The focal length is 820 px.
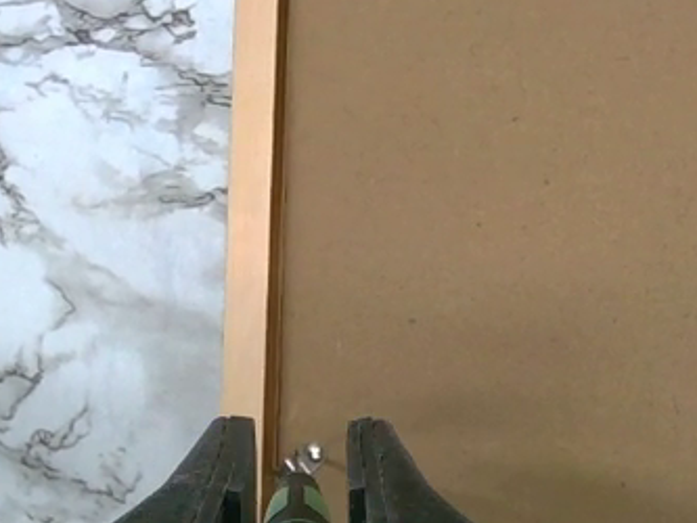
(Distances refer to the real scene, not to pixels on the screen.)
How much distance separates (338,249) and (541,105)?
0.07m

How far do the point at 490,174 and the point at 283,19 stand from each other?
0.266 ft

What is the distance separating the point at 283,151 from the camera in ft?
0.82

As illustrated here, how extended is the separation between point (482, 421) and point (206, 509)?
134 millimetres

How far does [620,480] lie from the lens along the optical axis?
0.20 meters

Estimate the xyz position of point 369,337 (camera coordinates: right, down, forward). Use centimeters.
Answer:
(0.6, 2.2, 23.4)

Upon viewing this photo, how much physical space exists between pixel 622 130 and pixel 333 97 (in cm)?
8.3

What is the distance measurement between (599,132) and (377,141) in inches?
2.42

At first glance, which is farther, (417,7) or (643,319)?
(417,7)

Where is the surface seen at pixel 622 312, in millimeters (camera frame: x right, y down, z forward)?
(70, 13, 209)

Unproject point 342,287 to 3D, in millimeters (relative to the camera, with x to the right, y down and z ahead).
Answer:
(-2, 8, 239)

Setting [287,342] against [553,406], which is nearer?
[553,406]

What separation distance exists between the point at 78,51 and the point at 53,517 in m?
0.17

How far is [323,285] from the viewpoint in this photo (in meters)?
0.24

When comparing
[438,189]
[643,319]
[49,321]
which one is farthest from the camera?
[49,321]

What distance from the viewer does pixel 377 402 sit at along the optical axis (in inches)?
9.10

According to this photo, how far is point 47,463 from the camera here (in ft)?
0.94

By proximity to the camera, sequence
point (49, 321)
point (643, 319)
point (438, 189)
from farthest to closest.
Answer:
point (49, 321) > point (438, 189) > point (643, 319)

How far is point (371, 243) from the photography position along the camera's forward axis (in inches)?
9.35

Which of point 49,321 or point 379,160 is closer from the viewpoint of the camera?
point 379,160

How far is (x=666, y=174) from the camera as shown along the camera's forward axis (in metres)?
0.21

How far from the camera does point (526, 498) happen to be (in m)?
0.21

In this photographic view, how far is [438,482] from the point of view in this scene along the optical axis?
0.727 ft
